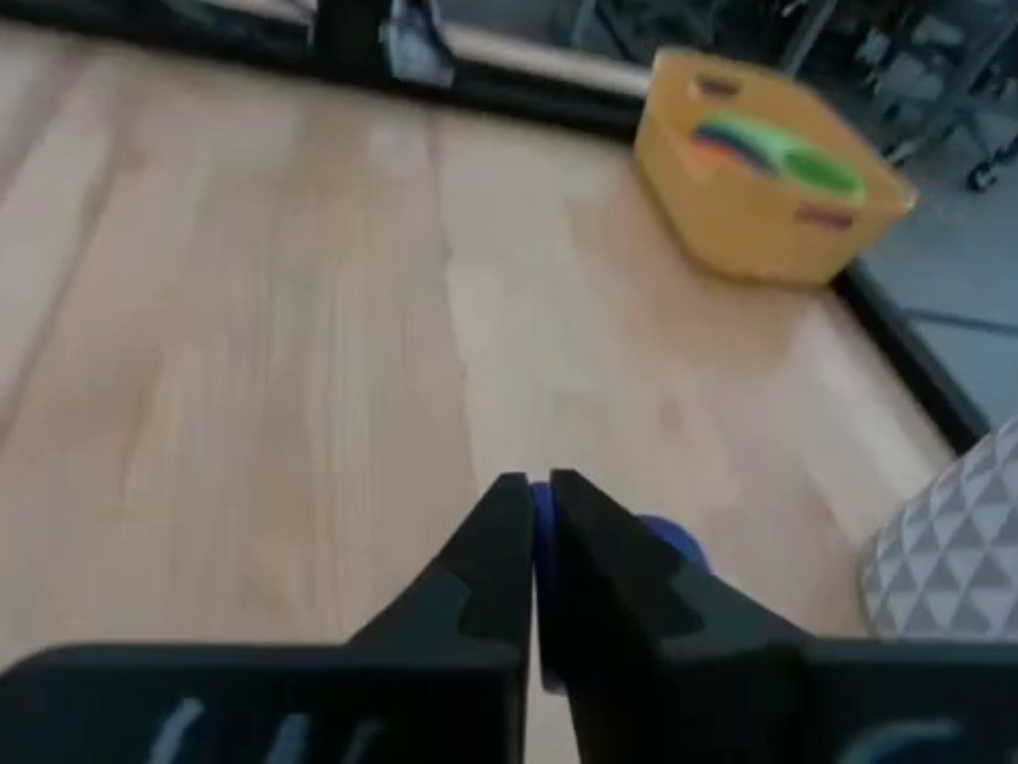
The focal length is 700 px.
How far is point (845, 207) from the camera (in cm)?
43.5
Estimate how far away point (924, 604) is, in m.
0.276
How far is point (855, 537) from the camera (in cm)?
34.0
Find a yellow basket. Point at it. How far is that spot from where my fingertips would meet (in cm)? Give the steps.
Where the fingertips would meet: at (527, 501), depth ≈ 10.9 cm
Yellow basket: at (769, 228), depth ≈ 44.5 cm
Forward = object depth − fingertip depth = 44.5 − 10.9 = 33.6 cm
Right of the fingertips ≈ 18.9 cm
Down from the fingertips ≈ -11.8 cm
Straight-line distance = √(forward² + right² + down²) = √(33.6² + 18.9² + (-11.8)²) = 40.3 cm
